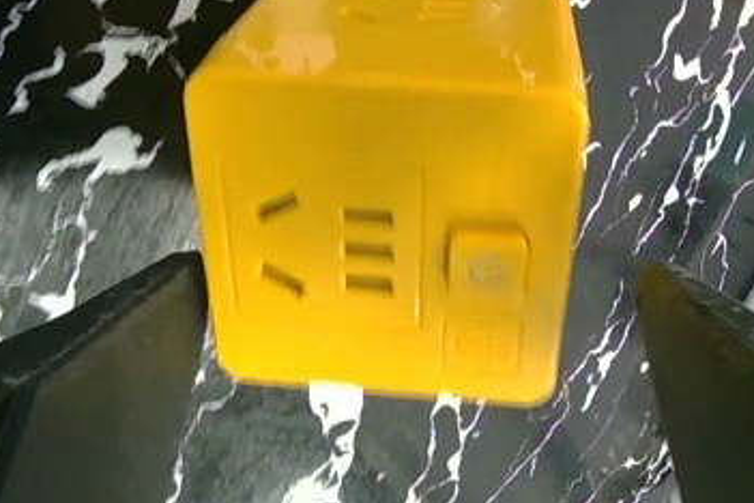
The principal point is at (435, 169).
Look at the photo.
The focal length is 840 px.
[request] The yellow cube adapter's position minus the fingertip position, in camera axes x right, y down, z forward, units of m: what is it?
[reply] [-0.005, -0.027, -0.029]
